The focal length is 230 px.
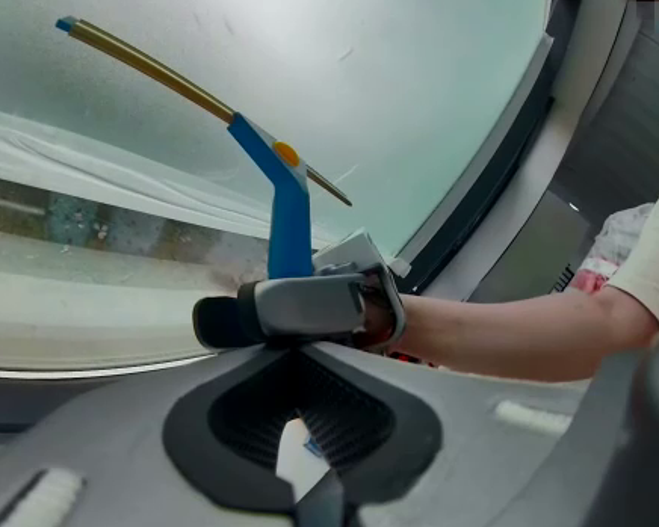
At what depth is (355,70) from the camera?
187 millimetres

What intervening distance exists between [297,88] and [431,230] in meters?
0.741

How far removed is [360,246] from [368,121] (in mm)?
178

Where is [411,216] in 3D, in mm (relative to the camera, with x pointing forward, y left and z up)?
(660, -247, 134)

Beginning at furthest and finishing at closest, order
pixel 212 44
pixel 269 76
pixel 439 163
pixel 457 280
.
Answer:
pixel 457 280, pixel 439 163, pixel 269 76, pixel 212 44

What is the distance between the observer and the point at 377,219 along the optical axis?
1.618 feet

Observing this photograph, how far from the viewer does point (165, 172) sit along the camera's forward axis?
14.1cm

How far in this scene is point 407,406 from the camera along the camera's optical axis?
6.0 centimetres

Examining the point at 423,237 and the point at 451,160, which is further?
the point at 423,237

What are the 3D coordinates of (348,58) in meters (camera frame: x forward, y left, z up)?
(0.171, -0.027, 0.199)

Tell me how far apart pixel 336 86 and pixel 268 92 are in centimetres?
7.9

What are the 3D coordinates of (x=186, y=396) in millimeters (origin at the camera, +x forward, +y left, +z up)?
(55, 40, -41)

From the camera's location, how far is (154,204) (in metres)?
0.150

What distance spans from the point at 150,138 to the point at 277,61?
0.118 meters

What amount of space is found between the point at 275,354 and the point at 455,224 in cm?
84.4

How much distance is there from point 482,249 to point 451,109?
1.414 meters

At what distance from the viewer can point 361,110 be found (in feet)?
0.772

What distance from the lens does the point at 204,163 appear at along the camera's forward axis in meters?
0.160

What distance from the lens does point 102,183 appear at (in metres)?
0.107

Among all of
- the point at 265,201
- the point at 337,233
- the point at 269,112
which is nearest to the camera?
the point at 269,112

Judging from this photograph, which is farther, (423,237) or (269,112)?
(423,237)

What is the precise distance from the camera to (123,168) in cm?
11.4

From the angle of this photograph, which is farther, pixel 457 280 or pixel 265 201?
pixel 457 280
